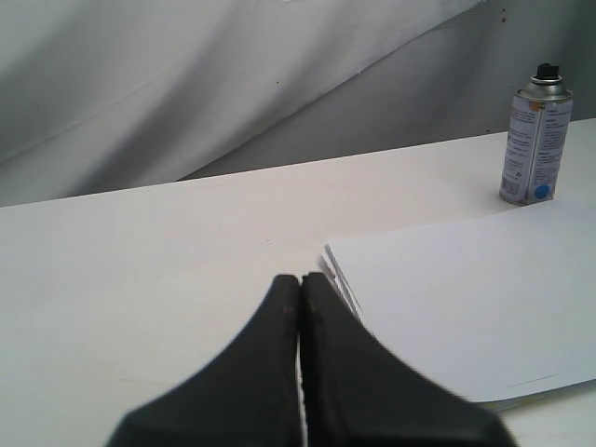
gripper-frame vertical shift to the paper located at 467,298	down 15 centimeters
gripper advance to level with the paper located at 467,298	26 centimeters
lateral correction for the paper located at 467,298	right
